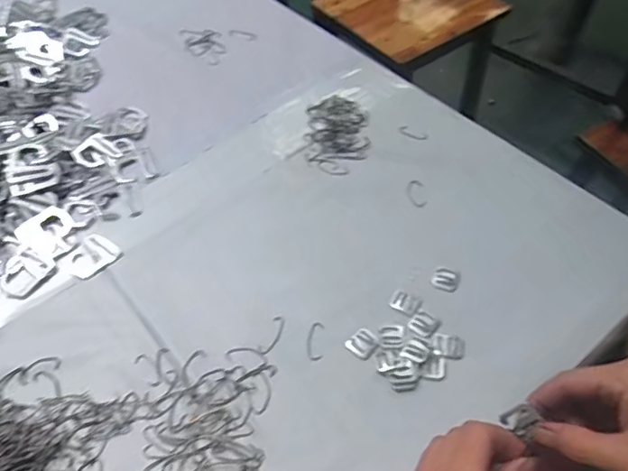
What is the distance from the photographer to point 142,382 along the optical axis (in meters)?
0.470

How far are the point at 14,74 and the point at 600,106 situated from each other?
125.8cm

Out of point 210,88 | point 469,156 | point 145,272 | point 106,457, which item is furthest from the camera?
point 210,88

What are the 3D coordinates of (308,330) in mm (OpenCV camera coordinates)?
(-6, 90, 503)

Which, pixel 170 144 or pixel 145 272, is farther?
pixel 170 144

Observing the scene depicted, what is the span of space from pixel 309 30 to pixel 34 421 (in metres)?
0.622

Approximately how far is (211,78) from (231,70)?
0.032 m

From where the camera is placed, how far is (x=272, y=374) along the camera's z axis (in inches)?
18.81

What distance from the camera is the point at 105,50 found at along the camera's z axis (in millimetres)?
774

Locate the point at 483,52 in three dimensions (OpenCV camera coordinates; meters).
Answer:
(0.366, -0.397, 1.182)

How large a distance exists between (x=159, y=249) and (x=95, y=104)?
26.8cm

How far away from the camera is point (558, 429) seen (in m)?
0.331

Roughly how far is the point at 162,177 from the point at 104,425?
0.950 ft

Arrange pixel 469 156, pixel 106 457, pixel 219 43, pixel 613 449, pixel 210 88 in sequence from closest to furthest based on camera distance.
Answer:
1. pixel 613 449
2. pixel 106 457
3. pixel 469 156
4. pixel 210 88
5. pixel 219 43

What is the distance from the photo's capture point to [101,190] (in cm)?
60.4

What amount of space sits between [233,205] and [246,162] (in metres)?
0.062

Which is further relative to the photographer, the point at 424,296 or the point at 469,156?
the point at 469,156

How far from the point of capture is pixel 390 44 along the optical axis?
1036mm

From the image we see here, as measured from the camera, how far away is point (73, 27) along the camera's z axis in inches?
31.38

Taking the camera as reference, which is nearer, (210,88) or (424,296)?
(424,296)

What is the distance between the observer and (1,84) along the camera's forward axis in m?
0.690

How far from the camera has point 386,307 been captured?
0.519m

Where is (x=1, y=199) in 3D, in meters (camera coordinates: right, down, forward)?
(-0.351, -0.040, 0.570)
